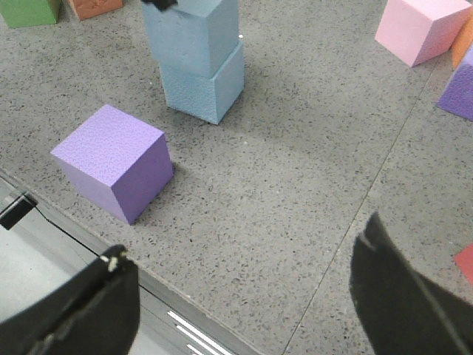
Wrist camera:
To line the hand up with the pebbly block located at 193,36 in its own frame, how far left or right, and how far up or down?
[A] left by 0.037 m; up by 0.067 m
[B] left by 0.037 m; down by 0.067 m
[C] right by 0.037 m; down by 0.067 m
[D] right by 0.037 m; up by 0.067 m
A
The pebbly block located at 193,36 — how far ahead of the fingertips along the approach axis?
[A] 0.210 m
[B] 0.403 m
A
